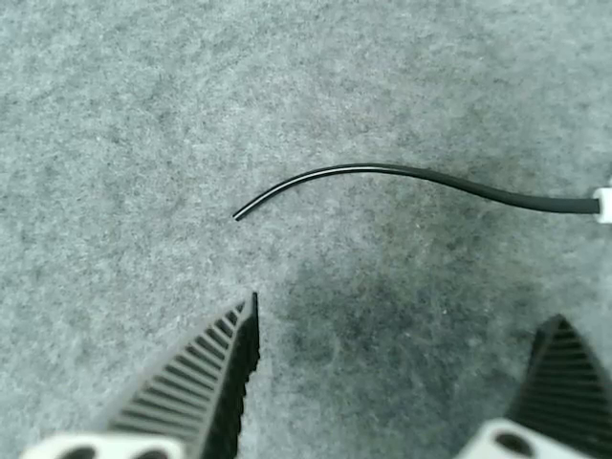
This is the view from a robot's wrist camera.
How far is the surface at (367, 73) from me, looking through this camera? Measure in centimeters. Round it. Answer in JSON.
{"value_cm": 17}
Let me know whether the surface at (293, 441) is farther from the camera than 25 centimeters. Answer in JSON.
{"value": false}
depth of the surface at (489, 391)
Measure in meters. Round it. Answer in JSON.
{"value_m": 0.14}
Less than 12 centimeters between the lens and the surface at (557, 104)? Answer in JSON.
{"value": false}
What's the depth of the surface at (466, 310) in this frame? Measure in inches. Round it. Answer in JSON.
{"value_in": 6}
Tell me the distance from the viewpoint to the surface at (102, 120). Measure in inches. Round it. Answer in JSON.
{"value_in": 7}
